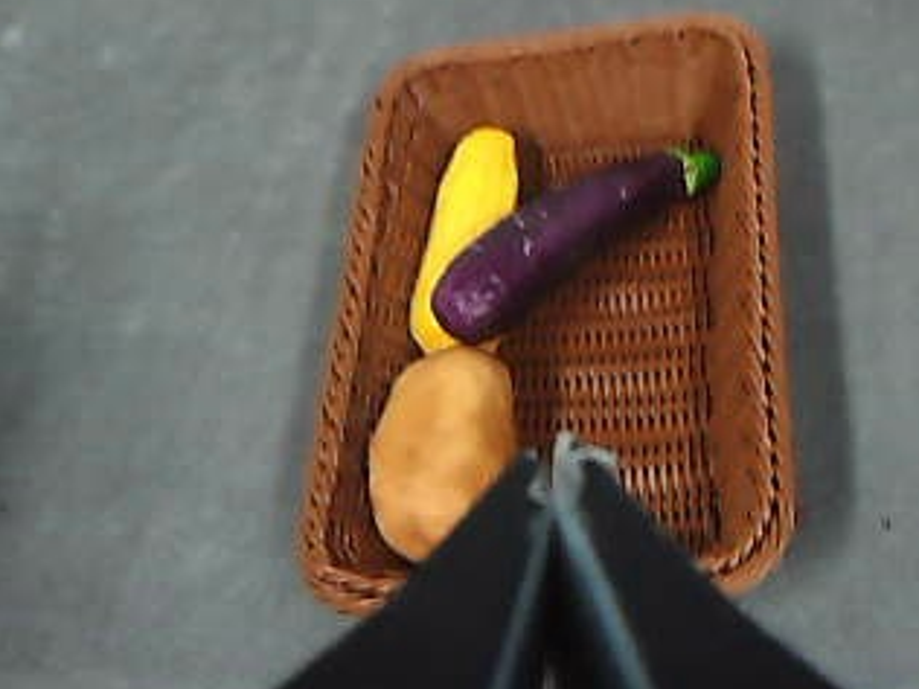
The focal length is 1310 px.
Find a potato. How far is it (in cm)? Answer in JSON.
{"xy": [443, 452], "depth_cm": 50.4}
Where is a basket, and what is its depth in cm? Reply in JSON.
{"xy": [751, 289], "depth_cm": 52.9}
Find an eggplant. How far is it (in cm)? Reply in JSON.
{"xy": [565, 242], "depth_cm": 55.3}
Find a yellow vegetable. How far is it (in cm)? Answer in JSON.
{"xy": [463, 228], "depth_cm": 56.9}
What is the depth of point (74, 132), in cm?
75.5
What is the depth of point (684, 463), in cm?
55.1
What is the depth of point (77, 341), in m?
0.667
